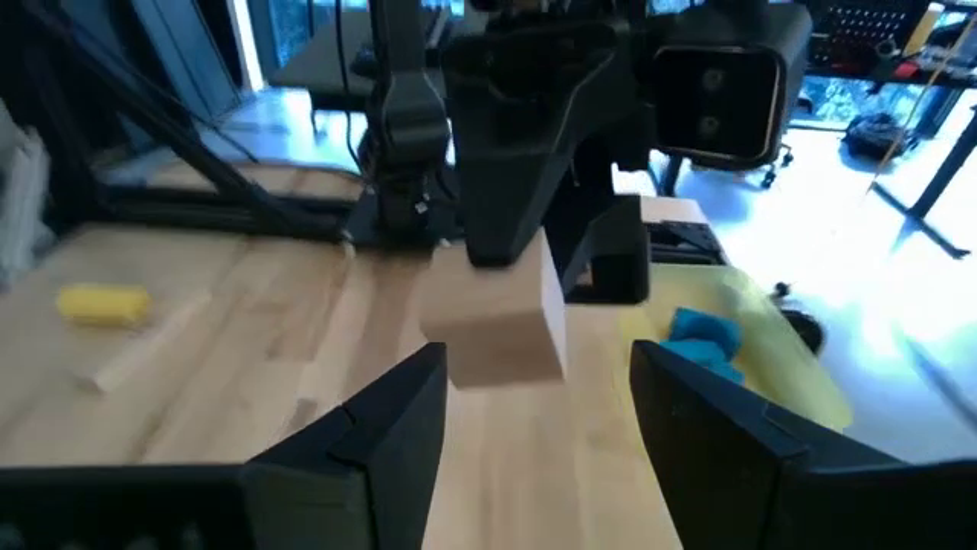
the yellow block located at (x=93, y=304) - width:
3.6 cm.
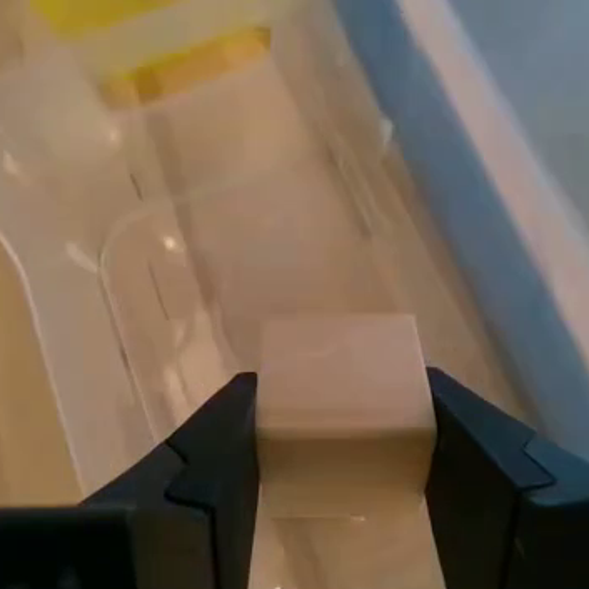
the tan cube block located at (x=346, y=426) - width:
2.9 cm.
